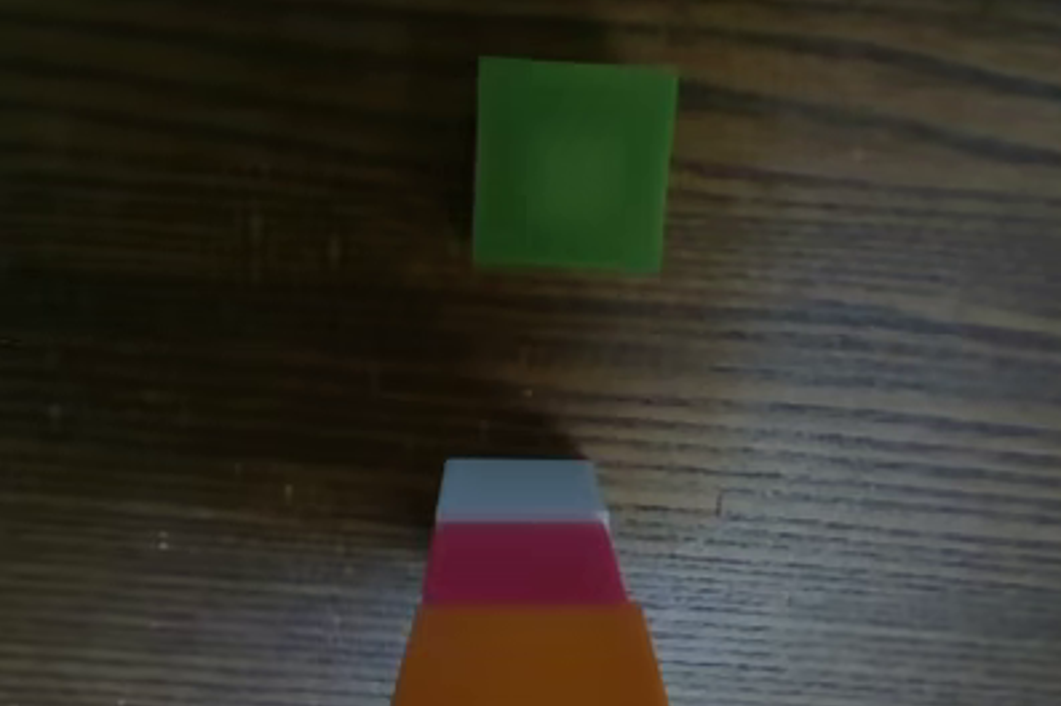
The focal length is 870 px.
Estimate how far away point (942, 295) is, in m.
0.146
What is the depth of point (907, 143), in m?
0.139
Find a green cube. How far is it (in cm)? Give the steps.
Location: (573, 119)
Edges: (567, 265), (578, 65)
Span in the image = √((578 − 567)² + (265 − 65)²) = 200 px
Real span ≈ 2.5 cm
Distance = focal length × real span ÷ span in the image = 870 × 2.5 ÷ 200 = 10.9 cm
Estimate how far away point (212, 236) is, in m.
0.140
